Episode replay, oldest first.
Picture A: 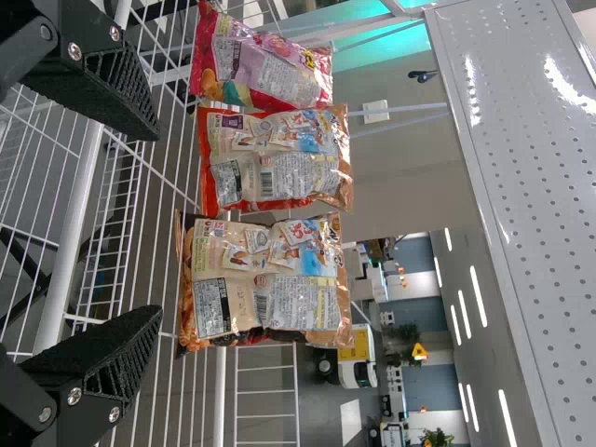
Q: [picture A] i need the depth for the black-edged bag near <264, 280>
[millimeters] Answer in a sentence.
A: The camera is separated from the black-edged bag near <264, 280> by 404 mm.
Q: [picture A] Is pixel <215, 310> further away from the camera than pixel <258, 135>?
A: No
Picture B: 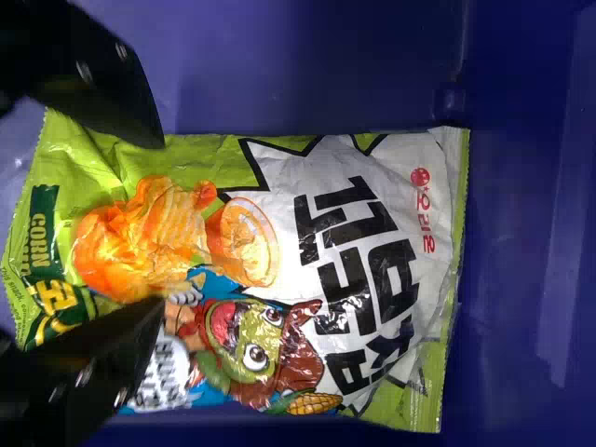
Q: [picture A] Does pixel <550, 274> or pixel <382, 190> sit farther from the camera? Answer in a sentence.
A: Seen from the camera, of pixel <550, 274> and pixel <382, 190> the further one is pixel <382, 190>.
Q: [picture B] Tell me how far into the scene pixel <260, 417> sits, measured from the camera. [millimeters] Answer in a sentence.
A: From where the picture was taken, pixel <260, 417> is about 230 mm away.
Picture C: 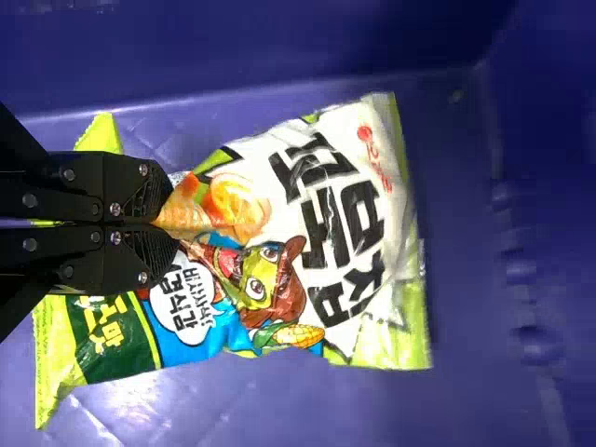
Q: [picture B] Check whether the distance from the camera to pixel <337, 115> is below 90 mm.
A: No
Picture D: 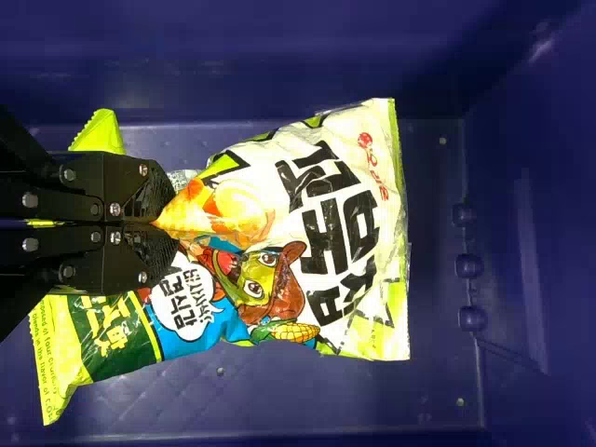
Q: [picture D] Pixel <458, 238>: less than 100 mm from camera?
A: No
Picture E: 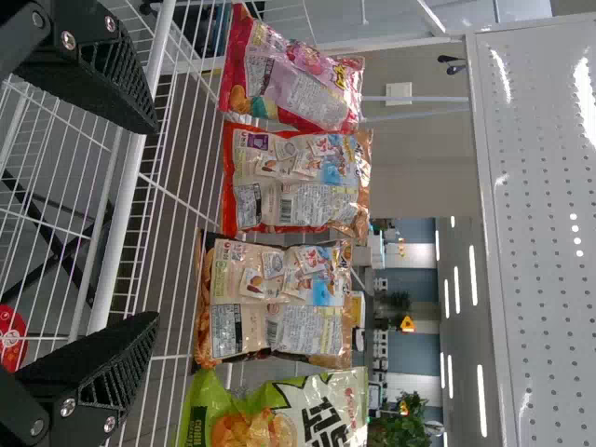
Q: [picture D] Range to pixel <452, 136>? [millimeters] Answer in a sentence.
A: Pixel <452, 136> lies at roughly 238 mm from the camera.
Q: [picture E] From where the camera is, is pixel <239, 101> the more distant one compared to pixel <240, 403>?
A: Yes
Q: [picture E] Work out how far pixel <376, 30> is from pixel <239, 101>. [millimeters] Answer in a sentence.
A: In the real scene, pixel <376, 30> and pixel <239, 101> are separated by 1527 mm, point to point.
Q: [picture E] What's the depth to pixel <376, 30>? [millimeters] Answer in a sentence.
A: The range from the camera to pixel <376, 30> is 1750 mm.
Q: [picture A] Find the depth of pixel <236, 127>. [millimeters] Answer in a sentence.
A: The camera sees pixel <236, 127> at a depth of 501 mm.
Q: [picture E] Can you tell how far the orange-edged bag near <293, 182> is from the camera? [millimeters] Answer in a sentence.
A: The depth of the orange-edged bag near <293, 182> is 488 mm.
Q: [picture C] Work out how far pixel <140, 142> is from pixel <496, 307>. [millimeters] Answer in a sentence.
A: The segment joining pixel <140, 142> and pixel <496, 307> has a length of 268 mm.
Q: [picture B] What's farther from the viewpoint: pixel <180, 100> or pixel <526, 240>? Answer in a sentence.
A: Given pixel <180, 100> and pixel <526, 240>, the farther one from the lens is pixel <180, 100>.
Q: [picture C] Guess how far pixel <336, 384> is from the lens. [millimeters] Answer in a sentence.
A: From where the picture was taken, pixel <336, 384> is about 232 mm away.
